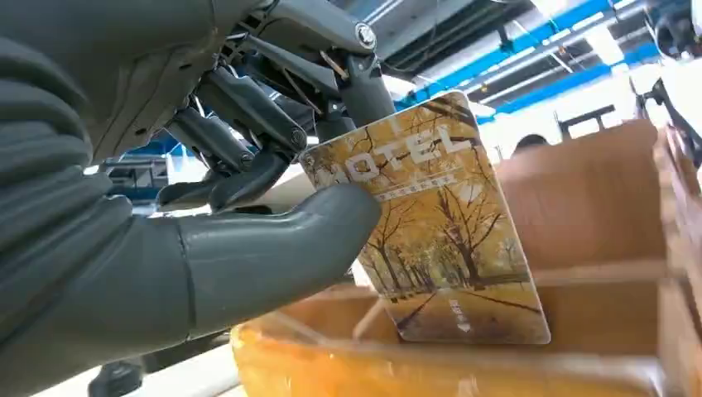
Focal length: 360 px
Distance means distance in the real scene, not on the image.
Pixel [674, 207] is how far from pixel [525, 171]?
Close to 9.5 cm.

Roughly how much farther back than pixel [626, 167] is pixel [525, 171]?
Looks like 2.8 cm.

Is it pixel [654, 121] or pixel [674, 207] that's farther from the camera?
Pixel [654, 121].

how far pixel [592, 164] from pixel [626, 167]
About 1.4 cm.

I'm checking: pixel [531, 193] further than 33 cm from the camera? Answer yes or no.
No

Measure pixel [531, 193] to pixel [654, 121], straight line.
About 6.3 cm, straight-line.

